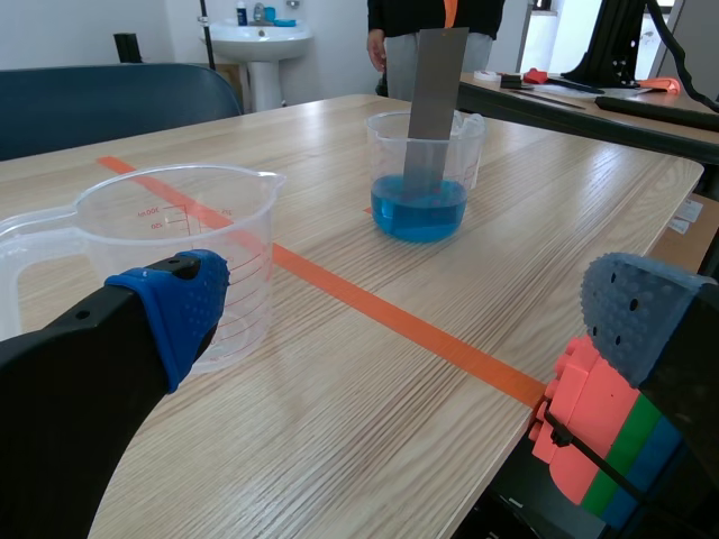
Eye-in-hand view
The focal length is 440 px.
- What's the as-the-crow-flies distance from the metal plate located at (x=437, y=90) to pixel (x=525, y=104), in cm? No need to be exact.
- 76 centimeters
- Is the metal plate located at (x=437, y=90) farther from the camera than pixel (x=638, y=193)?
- no
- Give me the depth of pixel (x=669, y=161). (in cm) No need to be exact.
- 58 centimeters
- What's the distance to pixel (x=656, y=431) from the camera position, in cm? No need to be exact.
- 16 centimeters
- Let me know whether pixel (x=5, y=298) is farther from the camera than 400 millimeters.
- no
